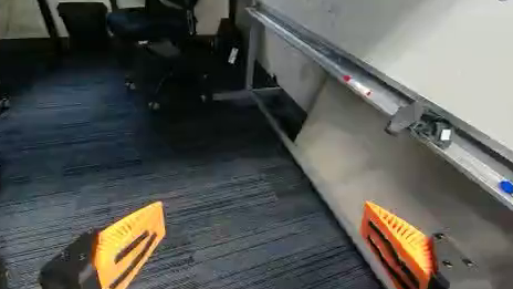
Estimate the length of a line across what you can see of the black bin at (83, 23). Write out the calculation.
Physical span ≈ 43.1 cm
Edges: (83, 2), (83, 51)
Apparent span = 51 − 2 = 49 px
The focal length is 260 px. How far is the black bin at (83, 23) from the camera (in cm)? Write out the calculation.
Depth = focal length × physical span ÷ apparent span = 260 × 43.1 ÷ 49 = 228.7 cm
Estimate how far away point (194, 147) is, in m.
1.612
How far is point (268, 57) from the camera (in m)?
2.283
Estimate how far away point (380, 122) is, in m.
1.037
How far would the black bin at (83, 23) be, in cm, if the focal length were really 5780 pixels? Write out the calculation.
Depth = focal length × physical span ÷ apparent span = 5780 × 43.1 ÷ 49 = 5084.0 cm
